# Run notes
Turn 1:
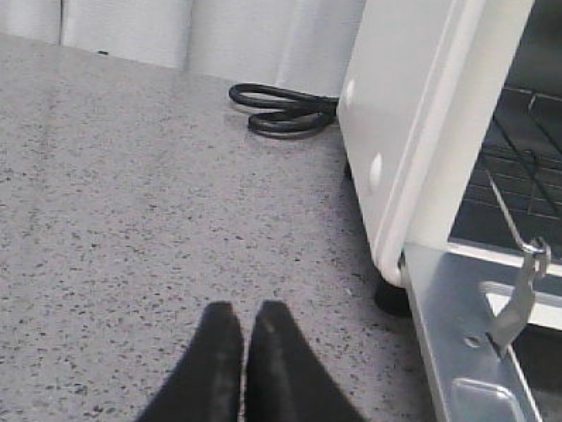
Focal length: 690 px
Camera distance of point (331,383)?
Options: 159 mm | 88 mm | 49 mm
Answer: 88 mm
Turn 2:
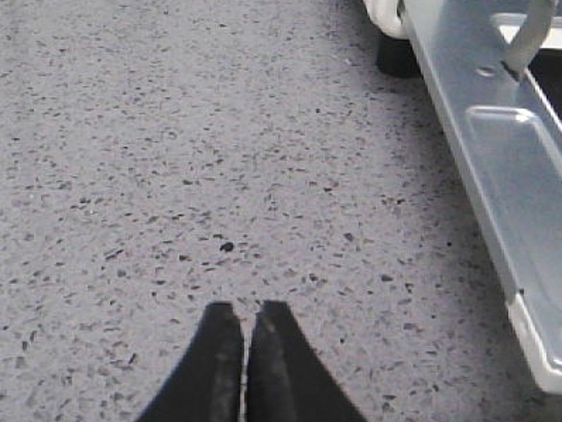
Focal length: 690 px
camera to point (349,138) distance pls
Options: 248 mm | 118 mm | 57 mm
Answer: 248 mm
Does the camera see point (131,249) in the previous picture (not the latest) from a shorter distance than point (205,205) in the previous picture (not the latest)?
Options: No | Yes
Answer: Yes
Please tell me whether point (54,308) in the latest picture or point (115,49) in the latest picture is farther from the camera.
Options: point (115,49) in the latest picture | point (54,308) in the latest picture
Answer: point (115,49) in the latest picture
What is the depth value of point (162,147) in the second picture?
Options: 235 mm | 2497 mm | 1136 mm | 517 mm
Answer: 235 mm
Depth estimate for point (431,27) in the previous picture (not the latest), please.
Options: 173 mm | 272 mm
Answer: 272 mm
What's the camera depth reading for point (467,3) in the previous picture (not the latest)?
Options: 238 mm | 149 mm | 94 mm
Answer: 238 mm
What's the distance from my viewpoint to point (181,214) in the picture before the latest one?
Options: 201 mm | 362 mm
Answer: 362 mm
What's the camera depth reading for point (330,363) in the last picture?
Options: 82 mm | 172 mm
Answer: 172 mm
